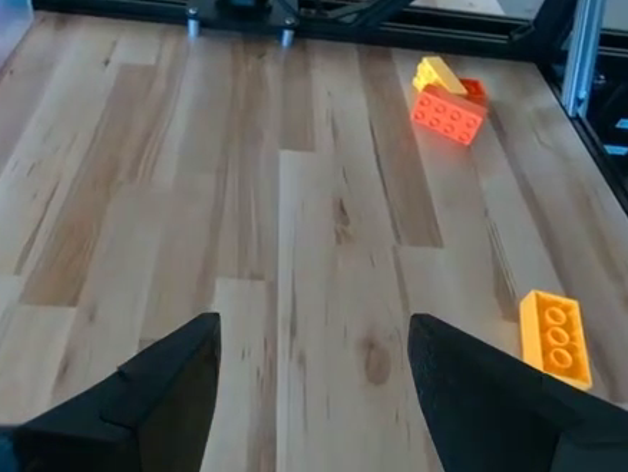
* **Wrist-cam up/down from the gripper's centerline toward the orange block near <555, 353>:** Down
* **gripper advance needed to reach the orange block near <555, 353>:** 0.16 meters
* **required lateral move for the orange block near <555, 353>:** Right
